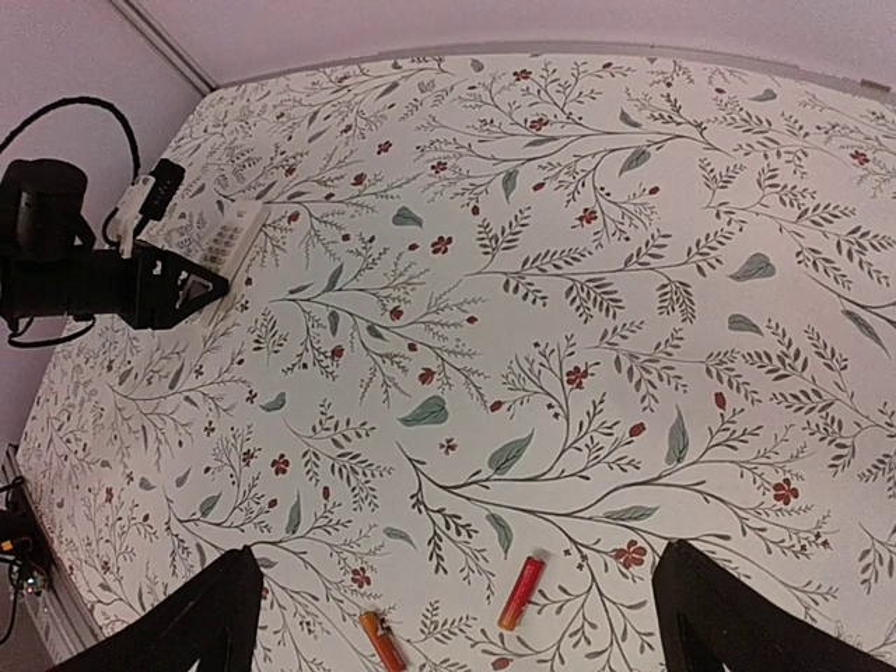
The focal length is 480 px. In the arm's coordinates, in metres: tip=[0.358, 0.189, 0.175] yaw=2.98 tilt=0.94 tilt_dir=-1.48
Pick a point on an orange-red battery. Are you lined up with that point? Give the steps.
Orange-red battery: pixel (527, 581)
Spot straight below the gripper: (555, 560)
Gap right in the image ≈ -0.015 m
Gap up in the image ≈ -0.010 m
Image right, in the arm's axes = (cos(yaw), sin(yaw)) = (cos(2.98), sin(2.98)) = (-0.987, 0.161)
Image up, in the arm's axes = (-sin(yaw), cos(yaw)) = (-0.161, -0.987)
Move = gap right × image right + gap up × image up = -0.015 × (-0.987, 0.161) + (-0.010) × (-0.161, -0.987) = (0.016, 0.007) m
New position = tip + move = (0.358, 0.189) + (0.016, 0.007) = (0.374, 0.196) m
Distance to move = √(0.016² + 0.007²) = 0.017 m
Lined up (within 0.02 m)? 0.017 < 0.02, so yes
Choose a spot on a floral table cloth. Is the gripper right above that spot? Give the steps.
Floral table cloth: pixel (562, 311)
Spot straight below the gripper: (555, 560)
Gap right in the image ≈ 0.018 m
Gap up in the image ≈ 0.147 m
Image right, in the arm's axes = (cos(yaw), sin(yaw)) = (cos(2.98), sin(2.98)) = (-0.987, 0.161)
Image up, in the arm's axes = (-sin(yaw), cos(yaw)) = (-0.161, -0.987)
Move = gap right × image right + gap up × image up = 0.018 × (-0.987, 0.161) + 0.147 × (-0.161, -0.987) = (-0.041, -0.142) m
New position = tip + move = (0.358, 0.189) + (-0.041, -0.142) = (0.317, 0.047) m
Distance to move = √((-0.041)² + (-0.142)²) = 0.148 m
Lined up (within 0.02 m)? 0.148 ≥ 0.02, so no
